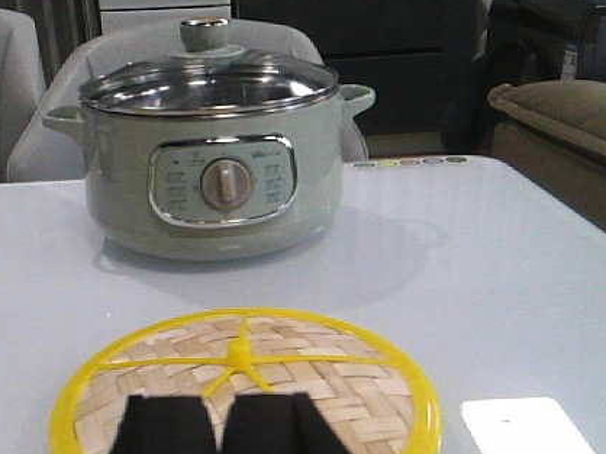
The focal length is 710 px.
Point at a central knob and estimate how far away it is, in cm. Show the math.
Position in the image: (226, 177)
Edge pixels: (226, 158), (226, 209)
Size in pixels = 209 - 158 = 51 px
Physical size ≈ 4.0 cm
Distance from the camera = focal length * physical size / size in pixels = 710 * 4.0 / 51 = 55.7 cm
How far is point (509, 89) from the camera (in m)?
1.669
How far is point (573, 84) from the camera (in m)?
1.525
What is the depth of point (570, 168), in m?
1.413
